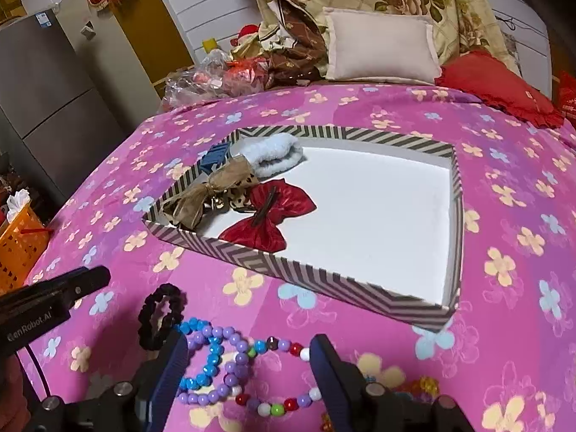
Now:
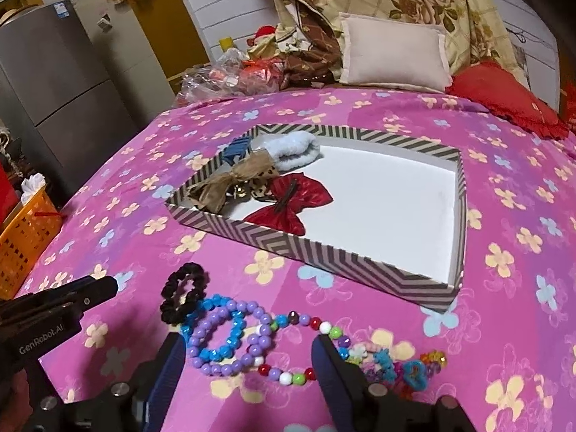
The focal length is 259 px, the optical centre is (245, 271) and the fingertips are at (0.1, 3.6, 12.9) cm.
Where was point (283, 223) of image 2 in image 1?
[262, 236]
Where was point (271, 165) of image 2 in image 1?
[250, 173]
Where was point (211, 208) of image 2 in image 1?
[187, 224]
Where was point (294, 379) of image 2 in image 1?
[273, 410]
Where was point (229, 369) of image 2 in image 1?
[206, 400]
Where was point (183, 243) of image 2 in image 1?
[162, 261]
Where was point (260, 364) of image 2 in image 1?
[237, 393]
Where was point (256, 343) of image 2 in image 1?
[233, 373]
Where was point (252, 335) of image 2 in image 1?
[229, 362]
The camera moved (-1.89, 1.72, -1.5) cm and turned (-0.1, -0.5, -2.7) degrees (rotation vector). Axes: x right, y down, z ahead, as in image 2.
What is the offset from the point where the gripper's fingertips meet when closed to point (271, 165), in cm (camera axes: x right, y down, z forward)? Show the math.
Match in image 1: (250, 173)
Lens distortion: too large to triangulate
Depth by eye ≈ 30.2 cm
Right of the camera ≈ 3.3 cm
Down from the camera ≈ -13.2 cm
From the fingertips = (right, down, depth) − fingertips = (3.3, -13.2, 30.2) − (0.1, 3.6, 12.9) = (3.2, -16.8, 17.3) cm
Between the fingers? no
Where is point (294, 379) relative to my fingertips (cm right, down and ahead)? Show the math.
Match in image 1: (273, 410)
Lens distortion: too large to triangulate
Depth by eye ≈ 16.8 cm
Right of the camera ≈ 3.4 cm
Down from the camera ≈ 7.5 cm
From the fingertips = (right, down, depth) − fingertips = (3.4, 7.5, 16.8) − (0.1, 3.6, 12.9) = (3.3, 3.9, 3.9) cm
Between the fingers? no
